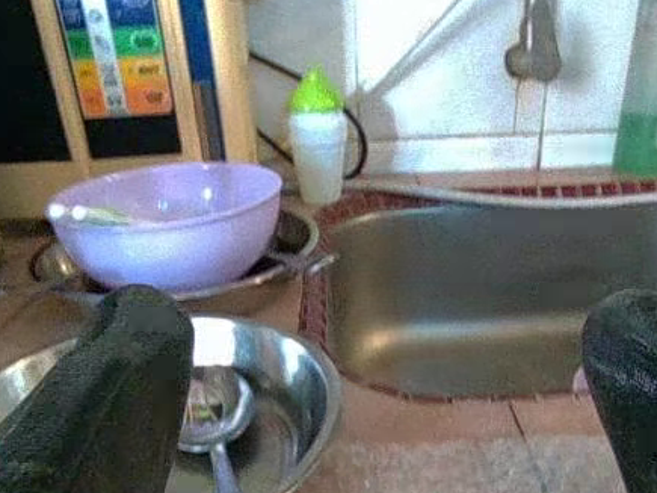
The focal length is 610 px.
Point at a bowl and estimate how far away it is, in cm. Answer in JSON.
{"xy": [192, 247], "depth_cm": 32.4}
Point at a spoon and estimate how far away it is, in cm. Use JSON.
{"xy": [210, 413], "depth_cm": 25.1}
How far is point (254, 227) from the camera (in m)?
0.349
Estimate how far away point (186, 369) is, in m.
0.096
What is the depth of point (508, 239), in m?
0.565
